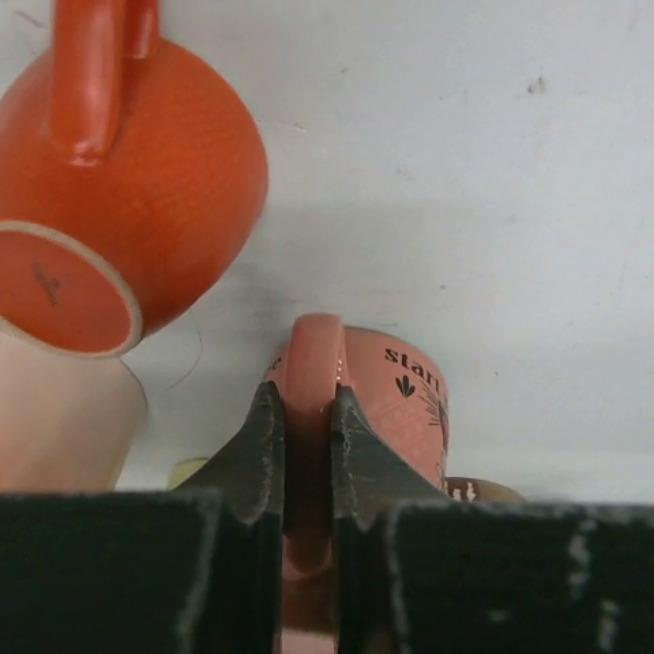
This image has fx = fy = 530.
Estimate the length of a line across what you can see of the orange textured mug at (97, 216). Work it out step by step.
Actual span: about 7.1 cm
Edges: (30, 337), (189, 52)
Span in pixels = sqrt((189 - 30)^2 + (337 - 52)^2) = 326 px
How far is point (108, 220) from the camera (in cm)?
9.5
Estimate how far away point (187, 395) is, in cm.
22.3
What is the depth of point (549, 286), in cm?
15.3
